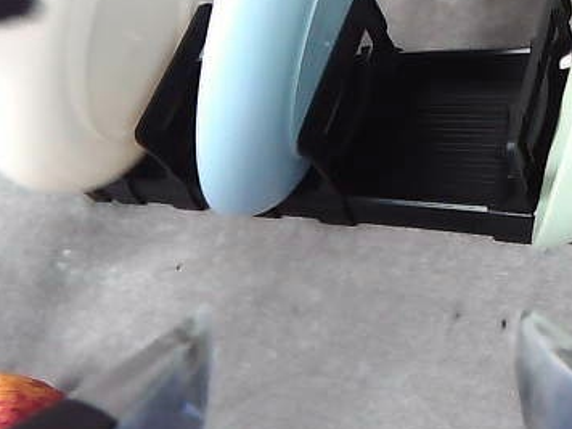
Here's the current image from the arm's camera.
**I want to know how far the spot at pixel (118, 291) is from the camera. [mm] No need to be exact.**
484 mm

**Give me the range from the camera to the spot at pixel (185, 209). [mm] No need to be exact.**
492 mm

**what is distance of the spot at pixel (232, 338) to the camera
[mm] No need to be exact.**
417 mm

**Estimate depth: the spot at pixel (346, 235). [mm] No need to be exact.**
413 mm

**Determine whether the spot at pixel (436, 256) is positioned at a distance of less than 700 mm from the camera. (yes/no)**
Yes

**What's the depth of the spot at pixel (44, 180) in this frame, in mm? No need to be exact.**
414 mm

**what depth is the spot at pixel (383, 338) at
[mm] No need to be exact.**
368 mm

